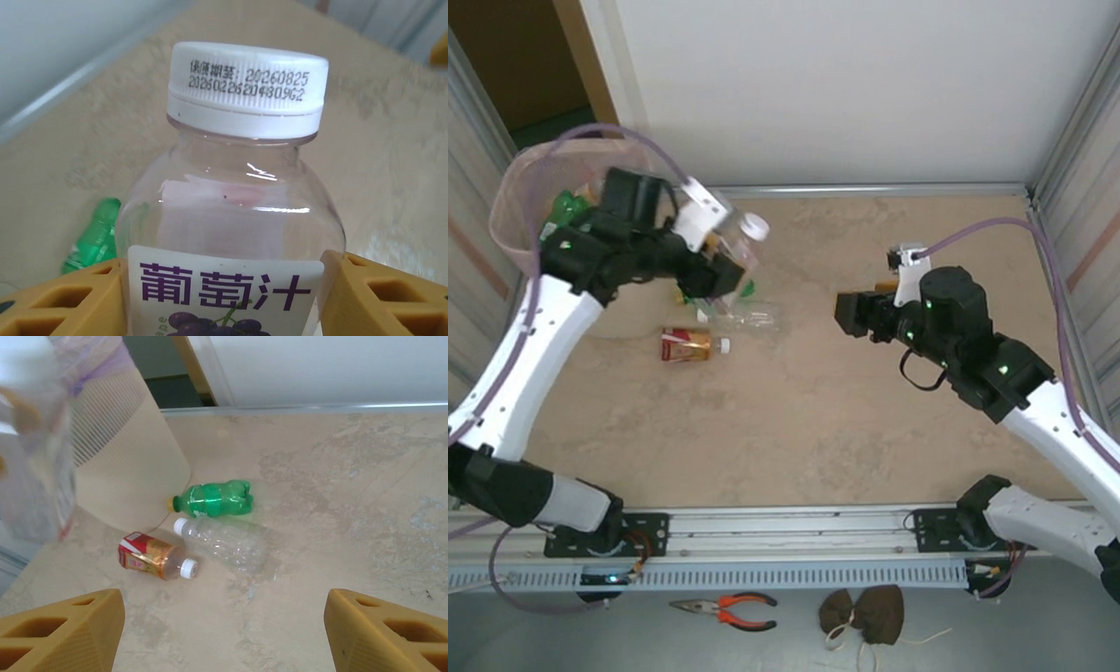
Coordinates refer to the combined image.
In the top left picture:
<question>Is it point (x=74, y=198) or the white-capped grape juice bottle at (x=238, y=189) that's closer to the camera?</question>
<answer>The white-capped grape juice bottle at (x=238, y=189)</answer>
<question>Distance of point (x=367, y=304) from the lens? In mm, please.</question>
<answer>64mm</answer>
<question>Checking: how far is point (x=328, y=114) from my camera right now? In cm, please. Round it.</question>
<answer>52cm</answer>
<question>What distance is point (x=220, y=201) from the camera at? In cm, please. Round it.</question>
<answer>7cm</answer>
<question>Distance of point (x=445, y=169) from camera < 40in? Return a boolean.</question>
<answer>True</answer>
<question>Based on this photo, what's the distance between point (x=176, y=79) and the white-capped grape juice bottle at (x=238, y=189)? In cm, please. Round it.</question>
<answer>3cm</answer>
